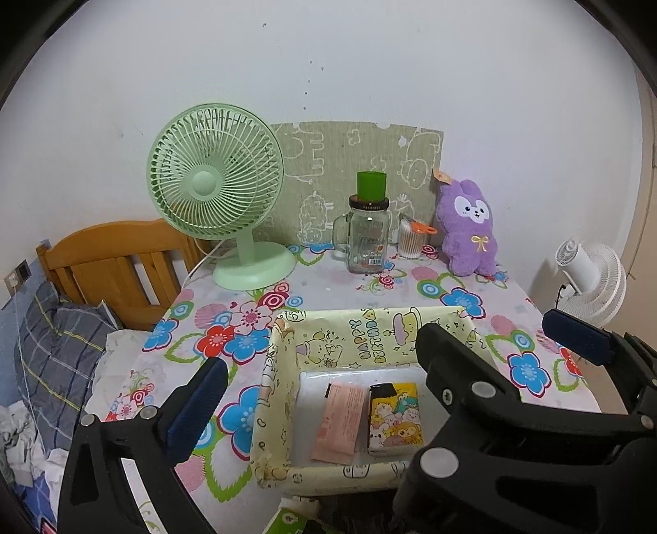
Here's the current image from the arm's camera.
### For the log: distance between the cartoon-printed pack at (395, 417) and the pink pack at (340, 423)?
55 millimeters

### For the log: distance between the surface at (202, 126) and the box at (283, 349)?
305 millimeters

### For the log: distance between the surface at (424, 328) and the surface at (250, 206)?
321 millimeters

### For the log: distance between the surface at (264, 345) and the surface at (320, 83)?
512 millimeters

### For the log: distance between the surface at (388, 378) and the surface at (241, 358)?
193 millimeters

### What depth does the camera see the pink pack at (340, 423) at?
227 millimeters

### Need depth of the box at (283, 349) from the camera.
231 millimeters

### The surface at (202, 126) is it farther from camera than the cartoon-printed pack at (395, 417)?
yep

